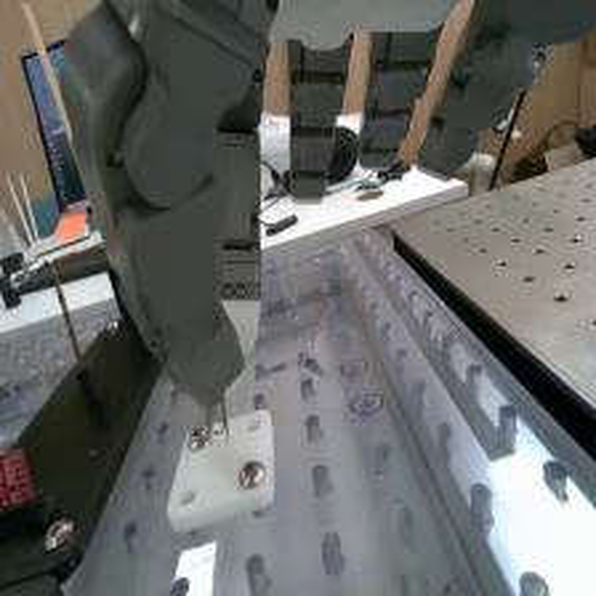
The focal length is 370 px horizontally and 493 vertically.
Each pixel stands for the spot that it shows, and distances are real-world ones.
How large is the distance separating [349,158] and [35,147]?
2.604 m

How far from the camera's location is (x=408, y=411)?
0.507 ft

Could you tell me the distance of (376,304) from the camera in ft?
0.770

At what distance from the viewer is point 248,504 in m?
0.131

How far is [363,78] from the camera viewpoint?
2.296 metres

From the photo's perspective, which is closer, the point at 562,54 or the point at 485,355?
the point at 485,355

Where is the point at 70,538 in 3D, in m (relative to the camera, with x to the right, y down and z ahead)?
(-0.084, 0.067, 0.132)

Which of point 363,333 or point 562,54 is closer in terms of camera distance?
point 363,333

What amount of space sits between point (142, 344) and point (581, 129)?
8.288 feet

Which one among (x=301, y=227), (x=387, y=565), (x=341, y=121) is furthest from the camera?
(x=341, y=121)

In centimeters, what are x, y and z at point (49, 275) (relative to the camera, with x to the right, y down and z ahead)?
(-57.3, -3.7, 82.0)

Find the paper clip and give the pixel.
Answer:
(219, 421)

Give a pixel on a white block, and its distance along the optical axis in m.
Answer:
(222, 469), 0.142 m

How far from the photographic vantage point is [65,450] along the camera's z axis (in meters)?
0.174

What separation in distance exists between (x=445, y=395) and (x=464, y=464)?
0.104 ft

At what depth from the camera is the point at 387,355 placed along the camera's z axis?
189 mm

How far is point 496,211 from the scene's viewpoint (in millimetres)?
314

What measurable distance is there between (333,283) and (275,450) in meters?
0.142

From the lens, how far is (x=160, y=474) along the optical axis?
15.8cm
